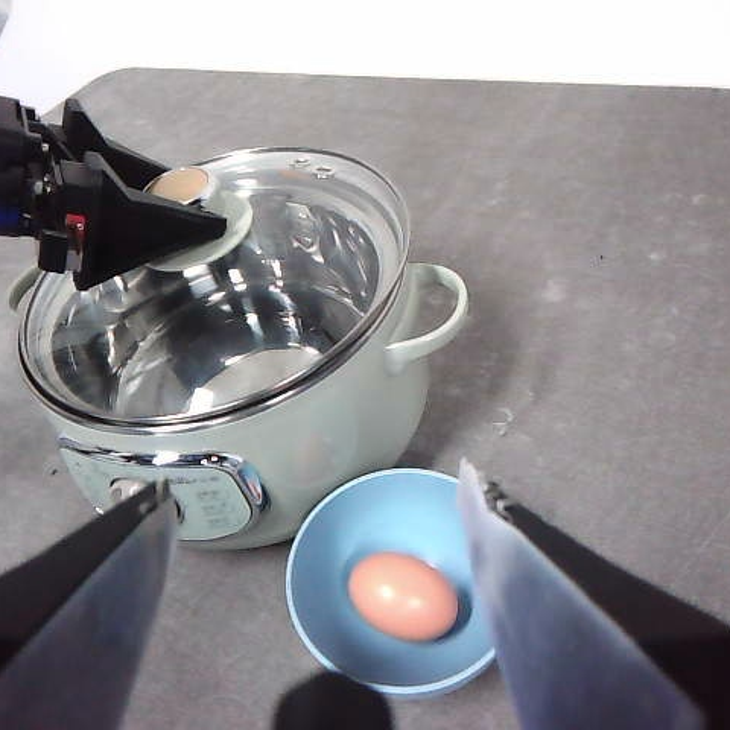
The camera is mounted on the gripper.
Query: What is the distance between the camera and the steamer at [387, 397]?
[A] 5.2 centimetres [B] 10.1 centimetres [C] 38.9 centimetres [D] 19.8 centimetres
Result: C
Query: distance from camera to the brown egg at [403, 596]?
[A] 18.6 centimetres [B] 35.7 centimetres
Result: B
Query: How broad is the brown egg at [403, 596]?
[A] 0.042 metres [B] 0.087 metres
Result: A
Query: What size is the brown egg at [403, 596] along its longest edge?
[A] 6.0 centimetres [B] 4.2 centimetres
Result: A
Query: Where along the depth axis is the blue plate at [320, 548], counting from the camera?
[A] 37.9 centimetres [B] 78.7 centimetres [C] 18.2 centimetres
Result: A
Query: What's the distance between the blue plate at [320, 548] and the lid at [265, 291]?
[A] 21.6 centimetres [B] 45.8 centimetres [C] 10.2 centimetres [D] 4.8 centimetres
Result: A
